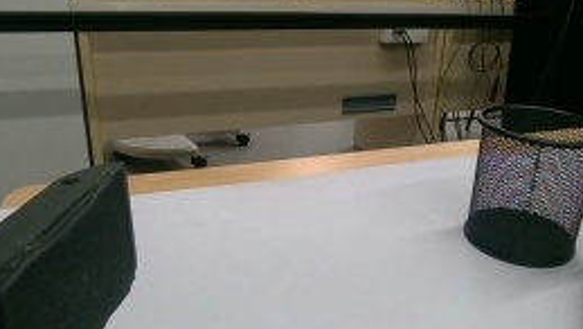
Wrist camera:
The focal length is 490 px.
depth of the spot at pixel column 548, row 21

141.5 centimetres.

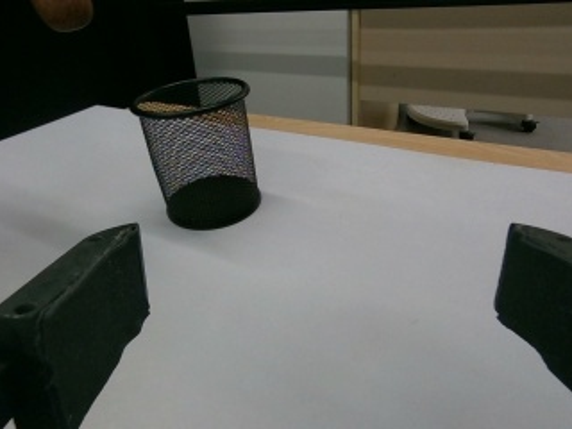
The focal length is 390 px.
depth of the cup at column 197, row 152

28.2 centimetres.

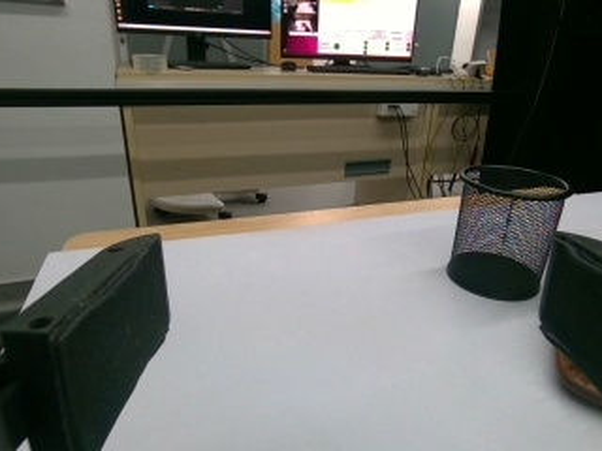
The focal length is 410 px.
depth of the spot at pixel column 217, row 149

146.4 centimetres.

